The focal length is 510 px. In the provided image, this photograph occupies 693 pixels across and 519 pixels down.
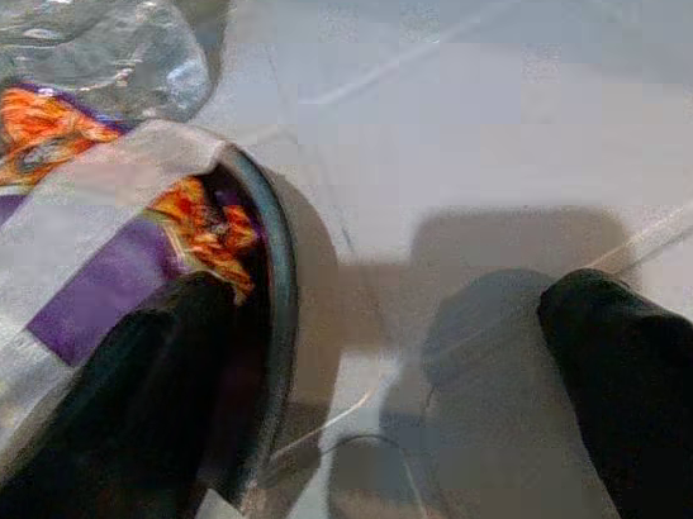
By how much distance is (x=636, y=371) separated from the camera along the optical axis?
0.07m

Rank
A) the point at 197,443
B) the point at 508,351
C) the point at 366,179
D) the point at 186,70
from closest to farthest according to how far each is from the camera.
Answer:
the point at 197,443
the point at 508,351
the point at 366,179
the point at 186,70

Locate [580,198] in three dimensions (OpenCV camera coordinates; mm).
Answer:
(56, -15, 121)

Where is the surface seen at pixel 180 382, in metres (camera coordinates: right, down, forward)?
(-0.024, 0.018, 0.075)

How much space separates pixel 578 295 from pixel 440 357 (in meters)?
0.03

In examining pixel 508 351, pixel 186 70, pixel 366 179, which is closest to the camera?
pixel 508 351

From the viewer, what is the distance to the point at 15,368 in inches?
4.29

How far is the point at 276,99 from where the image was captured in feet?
0.63

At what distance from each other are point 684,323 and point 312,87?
0.494ft

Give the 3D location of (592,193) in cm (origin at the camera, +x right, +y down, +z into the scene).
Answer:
(5.9, -1.6, 12.1)

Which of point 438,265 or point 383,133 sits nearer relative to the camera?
point 438,265

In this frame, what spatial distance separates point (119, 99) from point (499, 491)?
6.76 inches

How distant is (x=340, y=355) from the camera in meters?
0.12

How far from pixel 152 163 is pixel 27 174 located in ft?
0.12

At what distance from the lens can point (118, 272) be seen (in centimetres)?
11.4

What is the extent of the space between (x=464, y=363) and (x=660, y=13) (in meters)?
0.13

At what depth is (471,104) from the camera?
15.3cm

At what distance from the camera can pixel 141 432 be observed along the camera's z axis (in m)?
0.06

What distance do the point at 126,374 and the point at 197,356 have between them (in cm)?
1.7

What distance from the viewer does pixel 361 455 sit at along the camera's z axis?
0.337 ft

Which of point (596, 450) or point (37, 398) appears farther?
point (37, 398)

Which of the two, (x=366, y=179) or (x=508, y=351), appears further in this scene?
(x=366, y=179)

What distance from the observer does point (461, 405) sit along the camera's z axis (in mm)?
102
